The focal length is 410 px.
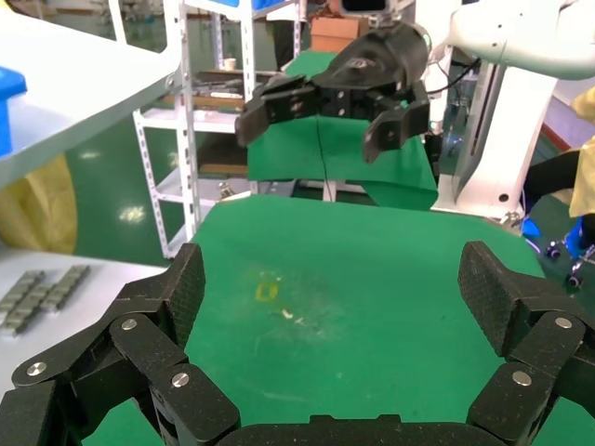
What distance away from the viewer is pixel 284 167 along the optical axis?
4.916ft

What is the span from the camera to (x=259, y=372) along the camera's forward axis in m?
0.515

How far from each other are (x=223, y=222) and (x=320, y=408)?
0.408 metres

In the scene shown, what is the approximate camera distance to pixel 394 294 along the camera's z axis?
647 millimetres

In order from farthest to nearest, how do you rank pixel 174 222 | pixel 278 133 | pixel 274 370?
1. pixel 174 222
2. pixel 278 133
3. pixel 274 370

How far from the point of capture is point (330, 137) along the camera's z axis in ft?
4.749

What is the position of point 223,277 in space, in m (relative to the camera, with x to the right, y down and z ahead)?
(-0.119, 0.088, 0.655)

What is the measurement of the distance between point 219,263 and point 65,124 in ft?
1.115

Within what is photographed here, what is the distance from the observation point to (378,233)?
0.780 meters

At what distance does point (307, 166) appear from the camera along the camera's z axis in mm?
1499

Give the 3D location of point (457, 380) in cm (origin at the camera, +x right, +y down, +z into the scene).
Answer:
(20.9, 20.6, 52.0)

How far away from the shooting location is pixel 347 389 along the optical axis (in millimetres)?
502

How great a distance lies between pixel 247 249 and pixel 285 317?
0.168 metres

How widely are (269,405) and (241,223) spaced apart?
37.9cm

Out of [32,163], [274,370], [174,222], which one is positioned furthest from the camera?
[174,222]

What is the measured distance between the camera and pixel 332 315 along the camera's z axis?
0.601m

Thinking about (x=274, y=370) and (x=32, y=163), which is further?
(x=274, y=370)

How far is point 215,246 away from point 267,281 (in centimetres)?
12.7

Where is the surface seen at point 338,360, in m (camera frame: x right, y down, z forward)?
(0.055, 0.185, 0.537)

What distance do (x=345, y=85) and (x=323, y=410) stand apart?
36.7 cm

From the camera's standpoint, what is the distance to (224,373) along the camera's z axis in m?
0.510

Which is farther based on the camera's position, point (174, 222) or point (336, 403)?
point (174, 222)

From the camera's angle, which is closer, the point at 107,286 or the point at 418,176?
the point at 107,286
